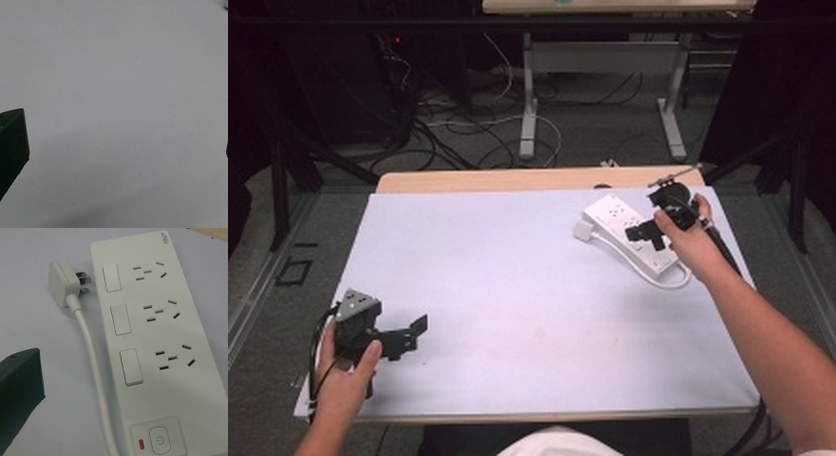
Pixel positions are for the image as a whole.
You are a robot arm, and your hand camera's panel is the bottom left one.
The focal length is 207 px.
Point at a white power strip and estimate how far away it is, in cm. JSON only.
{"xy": [159, 342], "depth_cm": 17.5}
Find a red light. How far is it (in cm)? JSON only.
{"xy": [142, 445], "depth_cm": 14.8}
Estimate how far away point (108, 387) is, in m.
0.186
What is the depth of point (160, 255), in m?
0.205
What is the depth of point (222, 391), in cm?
16.1
